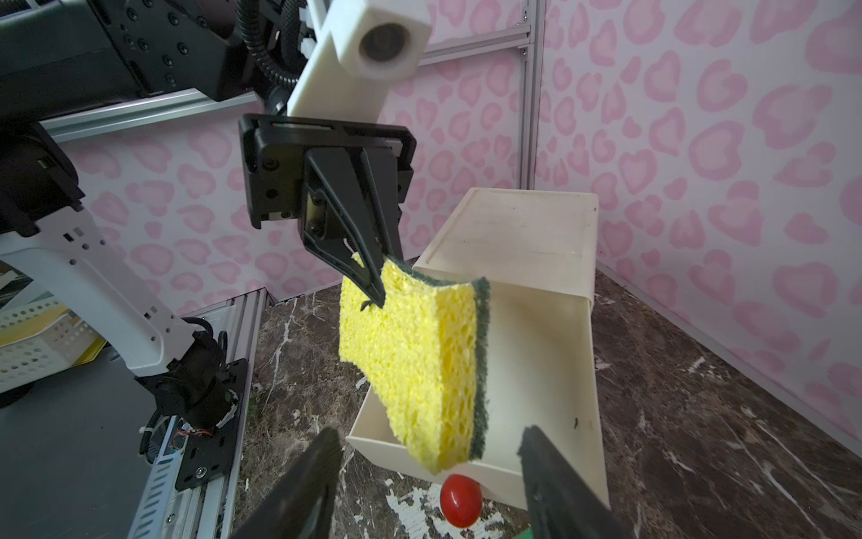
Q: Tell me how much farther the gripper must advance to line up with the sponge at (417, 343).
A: The approach-axis offset between the TCP and the sponge at (417, 343) is 31 millimetres.
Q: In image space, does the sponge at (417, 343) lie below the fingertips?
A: No.
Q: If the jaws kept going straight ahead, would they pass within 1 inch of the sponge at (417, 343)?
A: yes
